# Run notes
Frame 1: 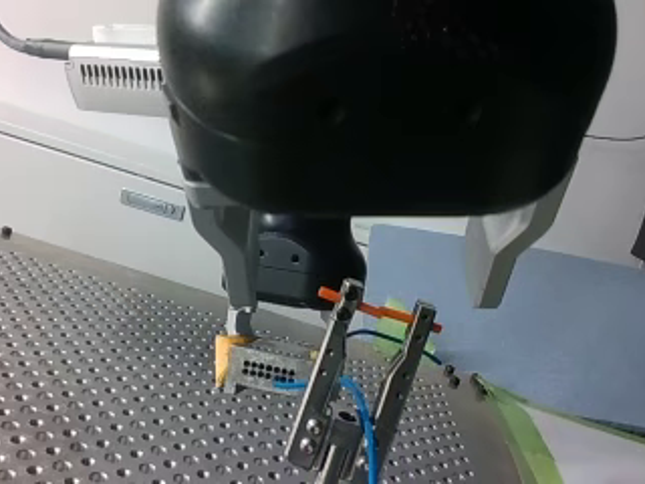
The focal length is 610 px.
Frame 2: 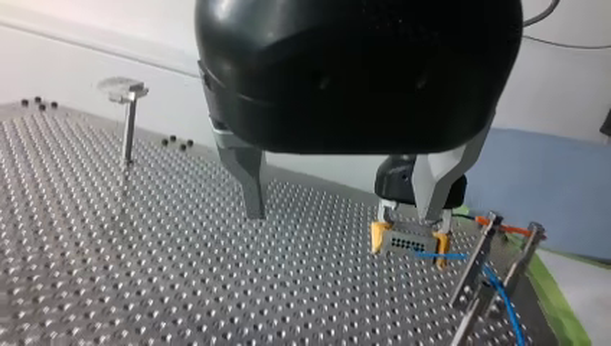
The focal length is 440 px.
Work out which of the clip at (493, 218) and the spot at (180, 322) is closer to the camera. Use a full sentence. Comparing the clip at (493, 218) with the spot at (180, 322), the nearer to the camera is the clip at (493, 218).
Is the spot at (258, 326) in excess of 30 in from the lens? no
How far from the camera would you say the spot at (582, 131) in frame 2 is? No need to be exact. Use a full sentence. The photo places the spot at (582, 131) in frame 2 at a depth of 51 in.
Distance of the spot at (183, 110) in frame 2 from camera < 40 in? no
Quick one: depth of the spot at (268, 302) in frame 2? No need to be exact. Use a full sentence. The camera depth at the spot at (268, 302) in frame 2 is 15 in.
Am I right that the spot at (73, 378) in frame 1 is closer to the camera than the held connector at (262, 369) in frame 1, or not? no
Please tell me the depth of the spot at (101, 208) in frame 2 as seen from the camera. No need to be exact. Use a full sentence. From where the picture was taken, the spot at (101, 208) in frame 2 is about 19 in away.
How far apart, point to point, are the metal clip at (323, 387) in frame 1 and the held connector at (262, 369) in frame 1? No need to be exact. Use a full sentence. The distance separating the metal clip at (323, 387) in frame 1 and the held connector at (262, 369) in frame 1 is roughly 4 in.
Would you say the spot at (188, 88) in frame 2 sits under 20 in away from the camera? no
